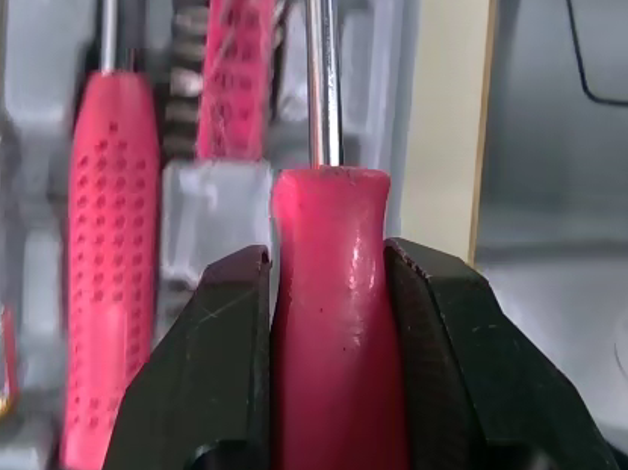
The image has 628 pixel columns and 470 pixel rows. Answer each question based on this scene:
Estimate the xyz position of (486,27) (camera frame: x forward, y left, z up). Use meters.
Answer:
(0.174, -0.050, 0.060)

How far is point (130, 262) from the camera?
146 mm

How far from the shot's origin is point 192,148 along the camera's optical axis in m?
0.151

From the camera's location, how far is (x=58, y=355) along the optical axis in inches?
6.11

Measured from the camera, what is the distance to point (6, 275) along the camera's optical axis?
147mm

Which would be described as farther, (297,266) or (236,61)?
(236,61)

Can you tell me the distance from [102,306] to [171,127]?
0.158ft

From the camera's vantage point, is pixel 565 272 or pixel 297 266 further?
pixel 565 272

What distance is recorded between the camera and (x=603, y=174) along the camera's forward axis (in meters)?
0.777

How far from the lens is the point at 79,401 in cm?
14.7

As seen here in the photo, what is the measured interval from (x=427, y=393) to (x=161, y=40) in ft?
0.375

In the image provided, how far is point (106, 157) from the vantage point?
0.141m

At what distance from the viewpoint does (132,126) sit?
14.2cm

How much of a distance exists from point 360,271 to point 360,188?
0.040 feet

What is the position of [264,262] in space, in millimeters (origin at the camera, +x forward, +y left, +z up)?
(92, 8, -4)

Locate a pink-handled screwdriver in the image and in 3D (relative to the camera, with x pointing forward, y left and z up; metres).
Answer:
(333, 369), at (0.078, -0.002, -0.017)

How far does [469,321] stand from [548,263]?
0.270 meters
